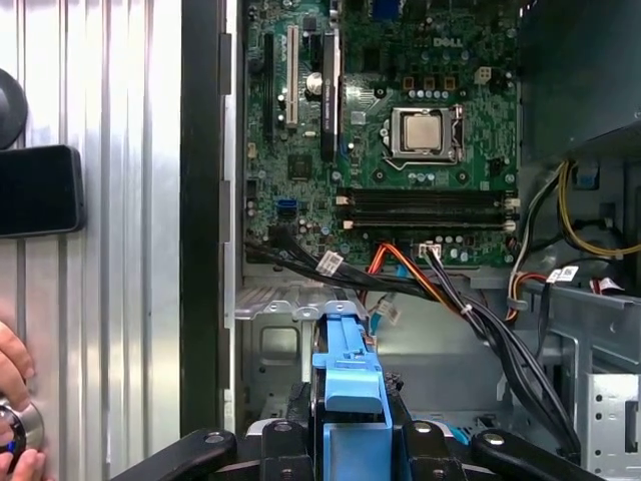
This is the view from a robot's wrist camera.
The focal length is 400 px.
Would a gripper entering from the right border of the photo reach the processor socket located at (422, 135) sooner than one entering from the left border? yes
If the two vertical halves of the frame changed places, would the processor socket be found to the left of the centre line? yes
